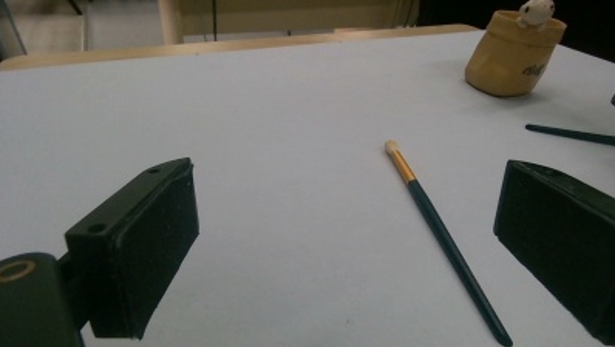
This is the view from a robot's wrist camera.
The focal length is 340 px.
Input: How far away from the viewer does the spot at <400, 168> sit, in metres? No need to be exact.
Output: Roughly 0.24 meters
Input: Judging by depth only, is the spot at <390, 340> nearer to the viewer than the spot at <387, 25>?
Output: Yes
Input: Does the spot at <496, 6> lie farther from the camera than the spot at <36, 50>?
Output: No
